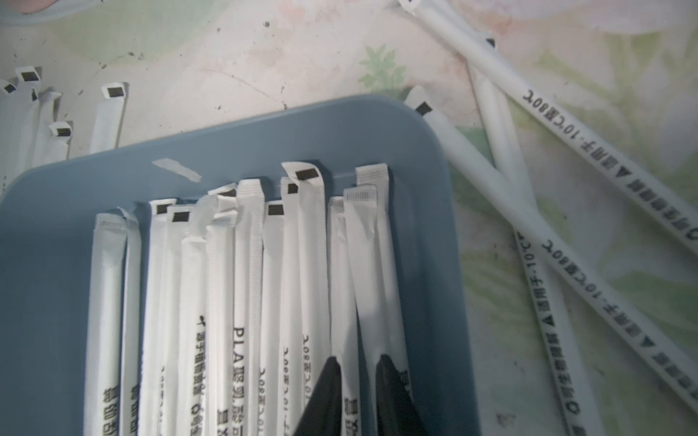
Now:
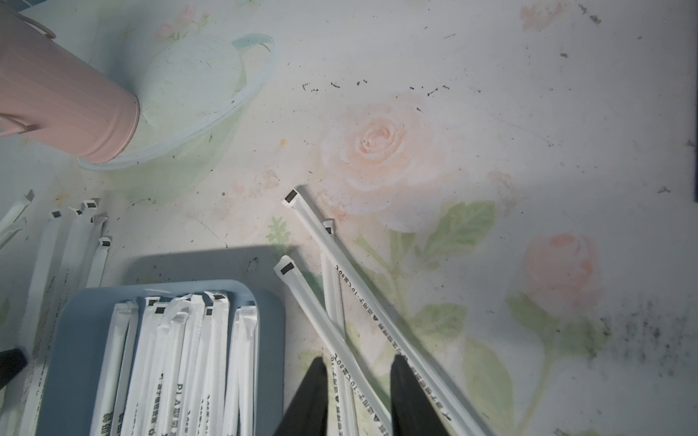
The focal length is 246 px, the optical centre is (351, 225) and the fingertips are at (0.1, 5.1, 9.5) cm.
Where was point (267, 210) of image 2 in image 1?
[355, 38]
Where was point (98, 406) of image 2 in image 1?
[92, 378]
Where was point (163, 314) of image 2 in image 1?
[187, 222]
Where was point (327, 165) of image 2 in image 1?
out of view
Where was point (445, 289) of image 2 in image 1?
out of view
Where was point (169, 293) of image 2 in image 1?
[197, 180]
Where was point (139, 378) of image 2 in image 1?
[159, 328]
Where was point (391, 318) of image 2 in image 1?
[648, 172]
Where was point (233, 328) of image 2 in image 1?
[333, 226]
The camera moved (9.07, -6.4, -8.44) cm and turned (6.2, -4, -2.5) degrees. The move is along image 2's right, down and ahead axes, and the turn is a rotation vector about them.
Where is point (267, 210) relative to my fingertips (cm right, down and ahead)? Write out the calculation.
Match in image 1: (355, 38)
Lens distortion: small
Without the rotation = (355, 38) rotated by (-6.2, 4, 2.5) degrees = (378, 77)
Shift in y = 77 − 210 = -133 px
Pixels from centre = 77 − 225 = -148 px
Depth = (focal length × move down − pixels from centre × move ahead) / shift = (246 × (-6.4) − (-148) × (-8.44)) / (-133) = (-1574.4 − 1249.12) / (-133) = -2823.52 / (-133) = 21.2 cm
Right of the camera = (x − centre x) × depth / focal length = (267 − 351) × 21.2 / 246 = -7.2 cm
Down from the camera = (y − centre y) × depth / focal length = (210 − 225) × 21.2 / 246 = -1.3 cm
From the fingertips = (right, down, depth) − fingertips = (-7.2, -1.3, 21.2) − (0.1, 5.1, 9.5) = (-7.3, -6.4, 11.7) cm
Would closing now pinch that exact spot? no
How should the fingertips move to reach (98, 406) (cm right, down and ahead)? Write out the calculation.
Match in image 1: (92, 378)
Lens distortion: small, but non-square pixels can throw off triangulation
Depth ≈ 20.8 cm
Right of the camera ≈ -21.6 cm
Down from the camera ≈ 14.3 cm
From the fingertips = (right, down, depth) − fingertips = (-21.6, 14.3, 20.8) − (0.1, 5.1, 9.5) = (-21.7, 9.2, 11.3) cm
Would closing now pinch that exact spot? no
